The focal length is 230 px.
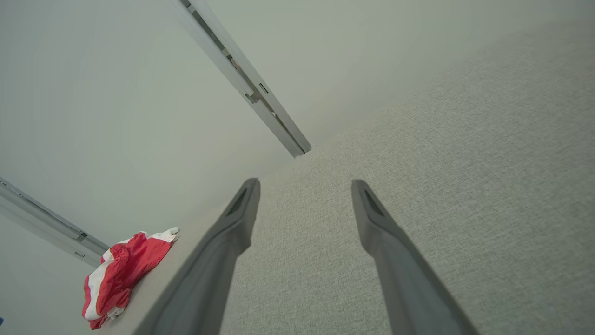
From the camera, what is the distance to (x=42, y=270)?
2.533 ft

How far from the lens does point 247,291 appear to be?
0.274 meters

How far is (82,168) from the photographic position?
0.806 m

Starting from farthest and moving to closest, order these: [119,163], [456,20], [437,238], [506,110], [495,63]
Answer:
[119,163]
[456,20]
[495,63]
[506,110]
[437,238]

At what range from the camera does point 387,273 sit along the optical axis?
0.069 metres

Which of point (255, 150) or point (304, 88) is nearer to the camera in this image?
point (304, 88)

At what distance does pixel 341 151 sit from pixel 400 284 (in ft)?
1.067

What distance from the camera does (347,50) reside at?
63.0 cm

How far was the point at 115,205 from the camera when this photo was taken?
0.911 metres

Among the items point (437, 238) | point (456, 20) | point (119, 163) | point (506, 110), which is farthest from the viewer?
point (119, 163)

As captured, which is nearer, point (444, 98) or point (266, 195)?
point (444, 98)

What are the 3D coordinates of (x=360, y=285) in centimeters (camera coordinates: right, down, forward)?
(5.6, 10.5, 20.1)

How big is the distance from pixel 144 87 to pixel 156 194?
0.417m

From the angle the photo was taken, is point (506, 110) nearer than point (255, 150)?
Yes

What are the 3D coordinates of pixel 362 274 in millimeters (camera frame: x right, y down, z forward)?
(59, 98, 206)

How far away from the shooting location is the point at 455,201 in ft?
0.662

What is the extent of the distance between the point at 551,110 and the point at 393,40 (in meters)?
0.503

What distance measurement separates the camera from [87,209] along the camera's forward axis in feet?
3.000

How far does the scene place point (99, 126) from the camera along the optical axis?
72.6 cm

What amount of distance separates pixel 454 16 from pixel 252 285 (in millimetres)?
782

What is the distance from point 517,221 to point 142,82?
84.6cm

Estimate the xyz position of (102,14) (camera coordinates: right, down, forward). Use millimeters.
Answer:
(-506, -395, 566)

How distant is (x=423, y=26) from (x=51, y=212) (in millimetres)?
1513
